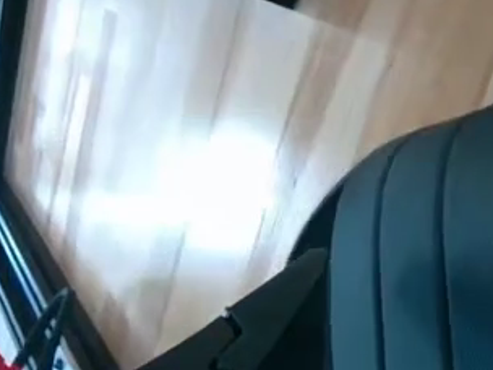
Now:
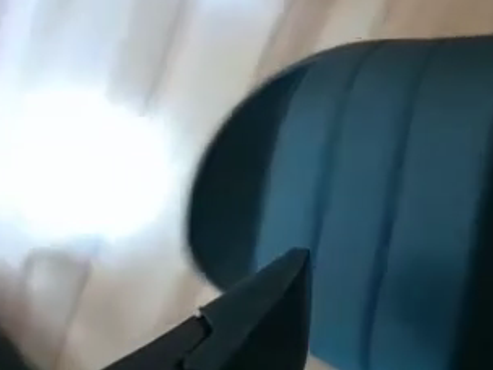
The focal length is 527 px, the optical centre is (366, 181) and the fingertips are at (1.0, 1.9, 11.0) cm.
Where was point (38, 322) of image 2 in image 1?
[134, 337]
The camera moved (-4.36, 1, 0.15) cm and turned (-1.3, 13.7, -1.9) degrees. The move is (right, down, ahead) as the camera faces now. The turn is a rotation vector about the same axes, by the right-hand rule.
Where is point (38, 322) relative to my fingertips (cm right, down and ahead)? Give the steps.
Match in image 1: (134, 337)
Lens distortion: small
Corrected for the turn = (134, 337) rotated by (1.3, -13.7, 1.9) degrees = (-41, 336)
Disparity in x = -41 − 38 = -79 px
Pixels from centre = -41 − 366 = -407 px
Depth = (focal length × move right − pixels from centre × move ahead) ÷ disparity = (527 × (-4.36) − (-407) × 0.15) ÷ (-79) = (-2297.72 − (-61.05)) ÷ (-79) = -2236.67 ÷ (-79) = 28.3 cm
Right of the camera ≈ -17.8 cm
Down from the camera ≈ 7.7 cm
Offset = (right, down, depth) − fingertips = (-17.8, 7.7, 28.3) − (1.0, 1.9, 11.0) = (-18.8, 5.8, 17.3) cm
Would closing now pinch that exact spot? no
